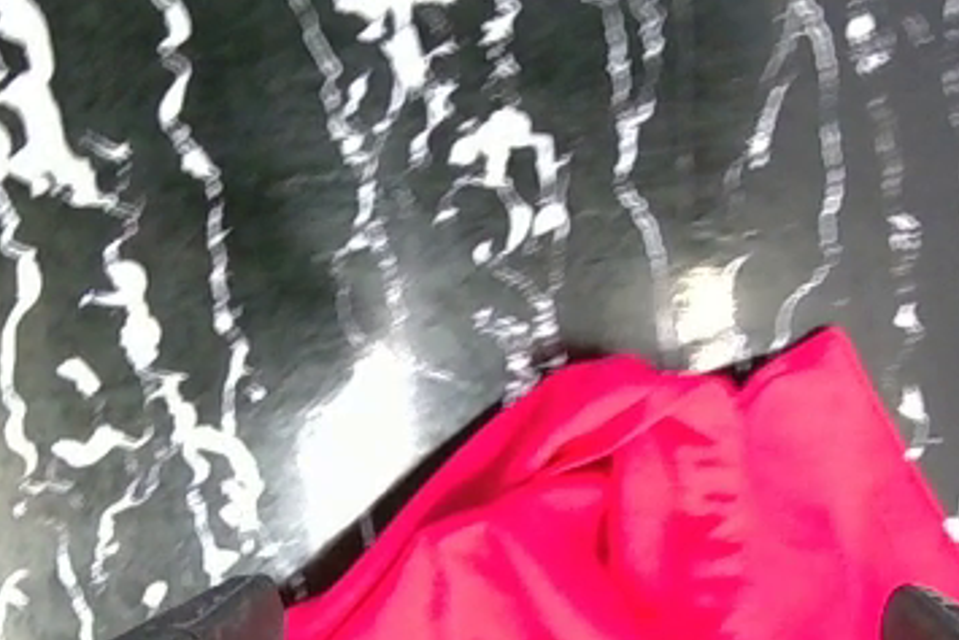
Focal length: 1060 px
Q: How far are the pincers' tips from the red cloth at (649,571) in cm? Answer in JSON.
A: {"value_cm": 19.5}
